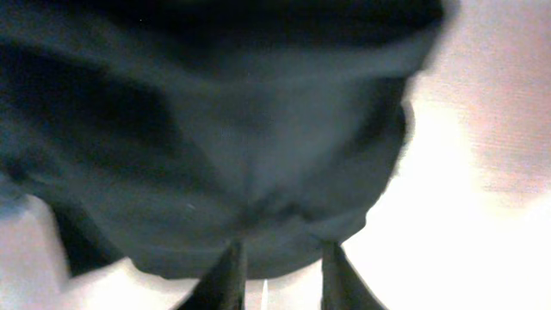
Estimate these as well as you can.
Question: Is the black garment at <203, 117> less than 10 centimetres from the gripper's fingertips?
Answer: yes

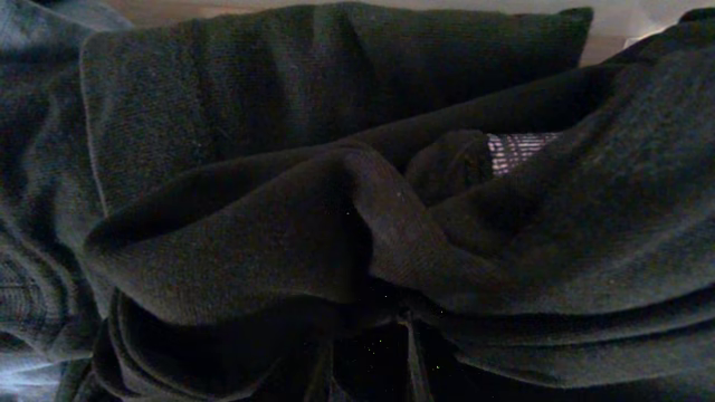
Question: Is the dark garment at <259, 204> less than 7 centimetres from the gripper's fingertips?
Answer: yes

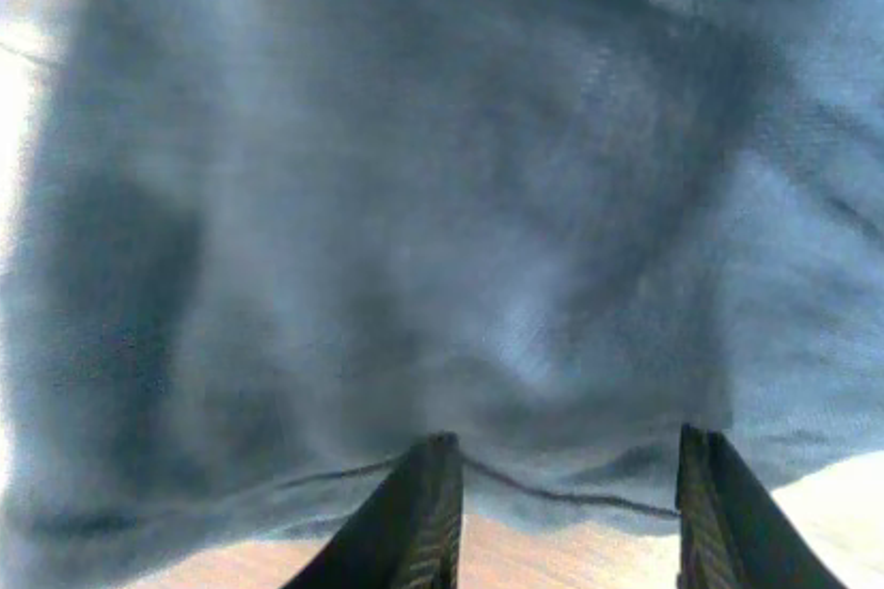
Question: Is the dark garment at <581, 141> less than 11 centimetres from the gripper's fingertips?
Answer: yes

